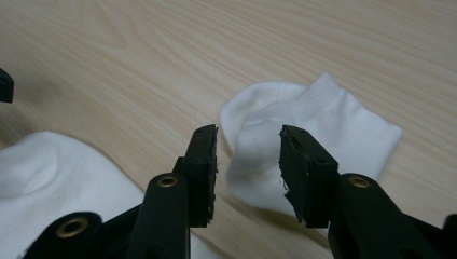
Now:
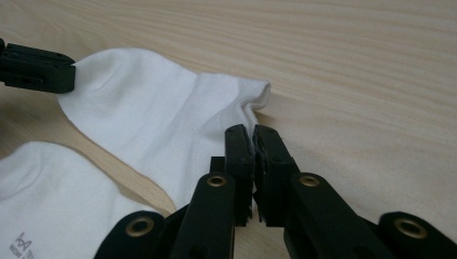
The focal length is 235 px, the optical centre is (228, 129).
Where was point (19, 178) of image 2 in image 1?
[30, 174]
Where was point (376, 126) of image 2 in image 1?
[423, 182]
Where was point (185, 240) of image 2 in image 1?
on the gripper
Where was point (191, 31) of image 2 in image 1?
[236, 38]
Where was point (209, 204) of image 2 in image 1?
on the gripper
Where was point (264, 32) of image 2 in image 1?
[315, 58]
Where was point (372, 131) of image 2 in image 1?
[418, 186]
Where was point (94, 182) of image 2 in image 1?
[125, 195]
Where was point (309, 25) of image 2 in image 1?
[361, 61]
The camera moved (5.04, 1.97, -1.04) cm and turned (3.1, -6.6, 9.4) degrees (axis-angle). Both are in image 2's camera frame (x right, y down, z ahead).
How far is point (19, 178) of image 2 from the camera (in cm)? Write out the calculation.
Match in image 1: (30, 174)
Lens distortion: small
With the camera's turn undone = (30, 174) rotated by (-3.1, 6.6, -9.4) degrees = (80, 211)
Disparity in x = 80 - 19 = 61 px
Pixels from centre = 80 - 228 = -148 px
Depth = (focal length · move right - pixels from centre · move ahead) / disparity = (235 · 5.04 - (-148) · (-1.04)) / 61 = (1184.4 - 153.92) / 61 = 1030.48 / 61 = 16.9 cm
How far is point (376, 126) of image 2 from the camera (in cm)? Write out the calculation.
Match in image 1: (423, 182)
Lens distortion: small
With the camera's turn undone = (423, 182) rotated by (-3.1, 6.6, -9.4) degrees = (485, 163)
Disparity in x = 485 - 376 = 109 px
Pixels from centre = 485 - 228 = 257 px
Depth = (focal length · move right - pixels from centre · move ahead) / disparity = (235 · 5.04 - 257 · (-1.04)) / 109 = (1184.4 - (-267.28)) / 109 = 1451.68 / 109 = 13.3 cm
